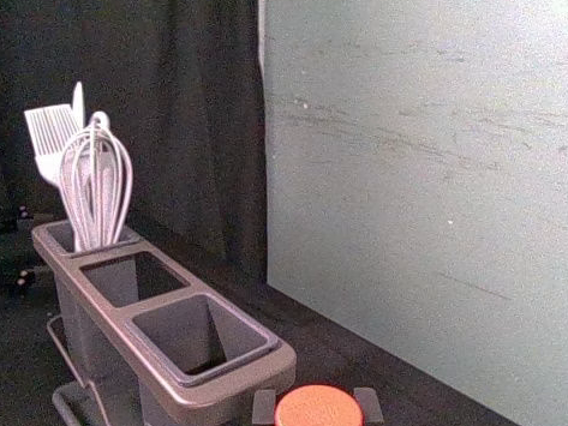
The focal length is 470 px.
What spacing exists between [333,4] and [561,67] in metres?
0.378

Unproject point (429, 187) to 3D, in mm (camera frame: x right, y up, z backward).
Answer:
(227, 39, -740)

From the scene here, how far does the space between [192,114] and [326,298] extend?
1.501 feet

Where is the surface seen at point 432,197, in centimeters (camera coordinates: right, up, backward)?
(23.2, 2.4, -73.9)

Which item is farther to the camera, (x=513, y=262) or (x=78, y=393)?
(x=513, y=262)

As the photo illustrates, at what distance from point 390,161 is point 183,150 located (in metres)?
0.423

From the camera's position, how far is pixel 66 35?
0.798 meters

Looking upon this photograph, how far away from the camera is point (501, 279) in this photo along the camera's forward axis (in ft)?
2.251

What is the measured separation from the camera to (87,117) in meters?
0.864

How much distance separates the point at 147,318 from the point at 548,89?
57.1cm

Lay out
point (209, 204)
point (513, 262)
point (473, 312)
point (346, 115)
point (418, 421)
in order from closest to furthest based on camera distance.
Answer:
point (418, 421), point (513, 262), point (473, 312), point (346, 115), point (209, 204)

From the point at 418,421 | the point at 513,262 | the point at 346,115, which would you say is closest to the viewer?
the point at 418,421

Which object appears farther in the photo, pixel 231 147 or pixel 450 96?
pixel 231 147

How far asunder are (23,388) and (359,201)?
598 millimetres

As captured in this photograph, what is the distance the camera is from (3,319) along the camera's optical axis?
505mm

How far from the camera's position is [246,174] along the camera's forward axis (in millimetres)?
987

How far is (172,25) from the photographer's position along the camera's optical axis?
873 mm

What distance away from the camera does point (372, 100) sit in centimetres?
78.3

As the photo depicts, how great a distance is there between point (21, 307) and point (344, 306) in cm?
58.9

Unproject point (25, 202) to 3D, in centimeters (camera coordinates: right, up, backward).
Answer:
(-46.4, 1.9, -84.5)

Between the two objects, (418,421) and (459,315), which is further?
(459,315)

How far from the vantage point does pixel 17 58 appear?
2.532 ft

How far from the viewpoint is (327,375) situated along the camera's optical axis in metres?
0.441
